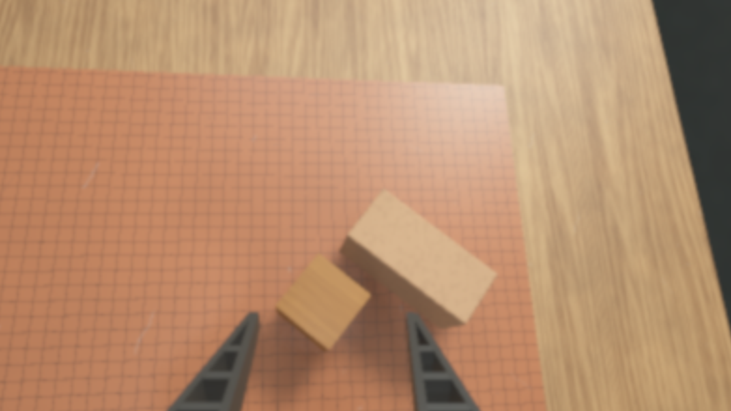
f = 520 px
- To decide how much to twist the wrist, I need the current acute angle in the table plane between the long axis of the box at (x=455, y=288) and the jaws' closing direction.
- 36 deg
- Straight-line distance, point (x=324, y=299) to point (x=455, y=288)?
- 7.6 centimetres
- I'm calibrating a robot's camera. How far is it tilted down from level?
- 71 deg
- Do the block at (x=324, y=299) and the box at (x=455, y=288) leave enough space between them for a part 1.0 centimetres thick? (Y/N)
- Y
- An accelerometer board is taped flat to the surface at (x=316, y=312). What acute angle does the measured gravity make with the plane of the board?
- 90 deg
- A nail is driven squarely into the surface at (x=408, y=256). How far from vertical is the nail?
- 0 deg
